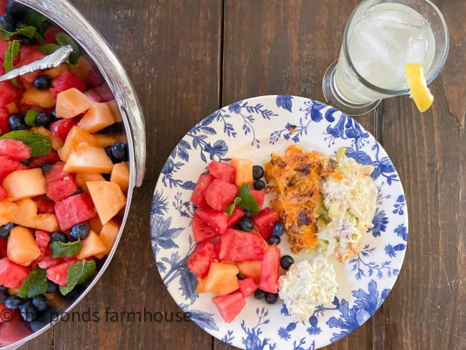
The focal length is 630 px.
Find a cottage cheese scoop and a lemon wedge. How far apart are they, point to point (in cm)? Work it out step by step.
Cottage cheese scoop: pixel (307, 287), depth ≈ 60.5 cm
Lemon wedge: pixel (418, 86), depth ≈ 56.6 cm
Gap in the image plane ≈ 21.1 cm
Depth gap = 60.5 − 56.6 = 3.9 cm
Distance = √(gap in the image plane² + depth gap²) = √(21.1² + 3.9²) = 21.5 cm
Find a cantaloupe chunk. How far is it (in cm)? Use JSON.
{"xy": [83, 137], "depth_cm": 56.8}
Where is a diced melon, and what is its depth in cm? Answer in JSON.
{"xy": [88, 160], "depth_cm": 56.2}
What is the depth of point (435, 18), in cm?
61.0
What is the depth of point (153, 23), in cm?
67.4
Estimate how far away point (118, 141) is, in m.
0.58
